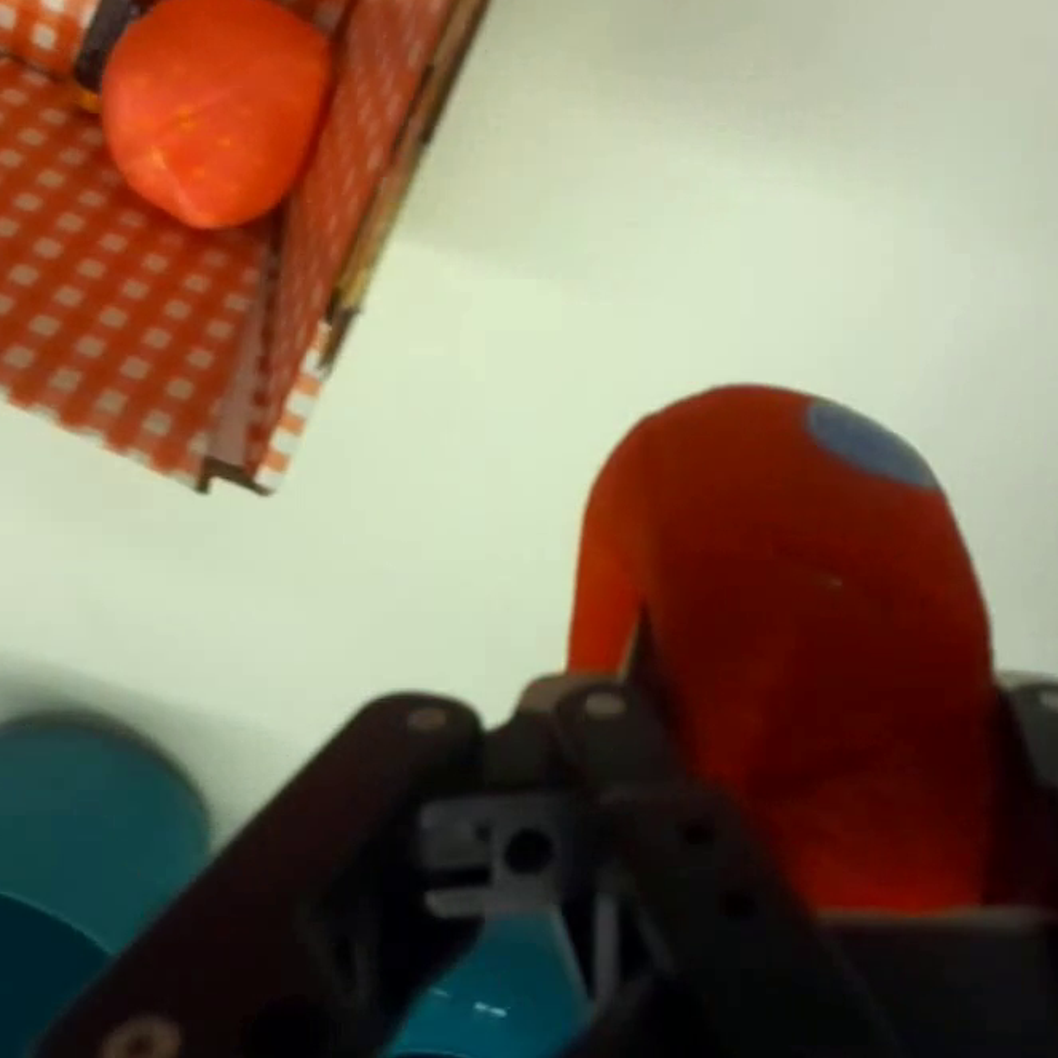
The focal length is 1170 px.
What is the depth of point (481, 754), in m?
0.123
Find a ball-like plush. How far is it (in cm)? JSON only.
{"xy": [221, 63], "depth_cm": 25.3}
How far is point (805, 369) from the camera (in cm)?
33.0
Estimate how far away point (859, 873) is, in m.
0.128
